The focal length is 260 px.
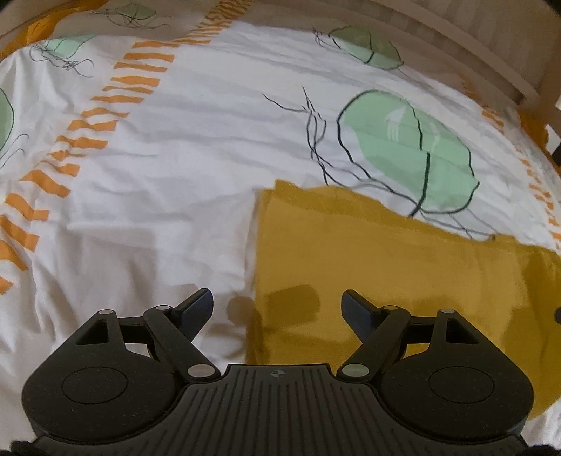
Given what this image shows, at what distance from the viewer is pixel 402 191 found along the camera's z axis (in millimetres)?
273

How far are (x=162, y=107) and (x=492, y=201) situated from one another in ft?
1.590

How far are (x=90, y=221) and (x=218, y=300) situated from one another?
0.415 feet

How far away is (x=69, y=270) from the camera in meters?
0.151

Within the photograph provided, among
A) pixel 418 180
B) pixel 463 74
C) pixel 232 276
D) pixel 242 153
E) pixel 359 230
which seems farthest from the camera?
pixel 463 74

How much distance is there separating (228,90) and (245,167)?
6.23 inches

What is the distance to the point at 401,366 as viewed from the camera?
0.199ft

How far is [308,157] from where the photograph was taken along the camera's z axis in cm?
27.6

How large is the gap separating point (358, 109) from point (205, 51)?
10.01 inches

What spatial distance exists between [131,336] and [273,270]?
11.7 cm

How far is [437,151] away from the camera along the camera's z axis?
0.323 m

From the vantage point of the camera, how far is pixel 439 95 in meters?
0.469

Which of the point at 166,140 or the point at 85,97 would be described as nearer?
the point at 166,140

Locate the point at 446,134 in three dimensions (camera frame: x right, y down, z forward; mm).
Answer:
(279, -166, 342)

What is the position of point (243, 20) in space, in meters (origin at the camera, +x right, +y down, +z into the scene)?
(-0.089, -0.576, 0.523)

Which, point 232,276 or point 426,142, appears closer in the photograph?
point 232,276

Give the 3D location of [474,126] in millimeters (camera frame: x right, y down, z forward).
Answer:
(435, -239, 415)

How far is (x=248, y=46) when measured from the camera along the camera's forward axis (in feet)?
1.420

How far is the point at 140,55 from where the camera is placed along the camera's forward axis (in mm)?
307

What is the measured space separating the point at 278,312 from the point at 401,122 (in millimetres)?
335

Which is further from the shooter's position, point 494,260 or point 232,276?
point 494,260

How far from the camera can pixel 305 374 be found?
0.198ft

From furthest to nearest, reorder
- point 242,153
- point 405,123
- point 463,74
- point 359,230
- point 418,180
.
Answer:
point 463,74, point 405,123, point 418,180, point 242,153, point 359,230
